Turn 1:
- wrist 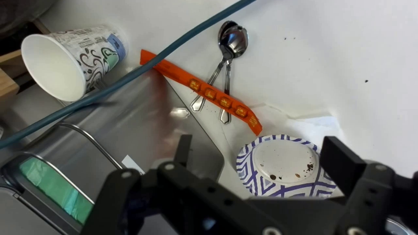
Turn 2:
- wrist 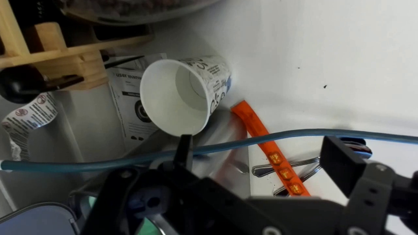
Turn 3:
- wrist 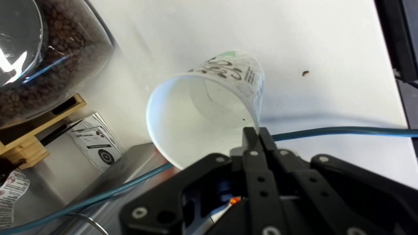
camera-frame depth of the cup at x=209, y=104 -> Around 23.6 cm
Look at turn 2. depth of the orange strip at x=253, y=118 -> Around 34.7 cm
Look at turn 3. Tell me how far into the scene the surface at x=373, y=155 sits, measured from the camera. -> Around 28.3 cm
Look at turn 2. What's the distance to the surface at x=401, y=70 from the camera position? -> Around 25.8 cm
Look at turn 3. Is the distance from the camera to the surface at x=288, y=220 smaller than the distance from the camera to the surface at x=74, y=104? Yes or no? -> Yes
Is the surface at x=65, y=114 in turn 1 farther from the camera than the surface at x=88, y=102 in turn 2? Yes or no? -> No
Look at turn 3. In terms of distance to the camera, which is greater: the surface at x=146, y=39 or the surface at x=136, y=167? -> The surface at x=136, y=167
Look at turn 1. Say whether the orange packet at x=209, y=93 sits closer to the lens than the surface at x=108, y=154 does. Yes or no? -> No
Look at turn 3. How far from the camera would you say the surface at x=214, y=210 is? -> Around 11.8 cm
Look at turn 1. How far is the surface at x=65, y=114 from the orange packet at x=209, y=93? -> Around 19.0 cm
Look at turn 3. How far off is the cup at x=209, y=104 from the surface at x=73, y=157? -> Around 44.5 cm
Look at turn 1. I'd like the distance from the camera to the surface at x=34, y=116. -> Around 45.2 cm
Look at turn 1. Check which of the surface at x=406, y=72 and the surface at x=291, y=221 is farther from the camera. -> The surface at x=406, y=72
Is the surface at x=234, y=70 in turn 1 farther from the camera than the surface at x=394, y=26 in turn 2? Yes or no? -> Yes
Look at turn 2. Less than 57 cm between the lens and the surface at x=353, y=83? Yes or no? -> Yes
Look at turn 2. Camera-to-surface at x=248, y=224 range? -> Around 7.2 cm
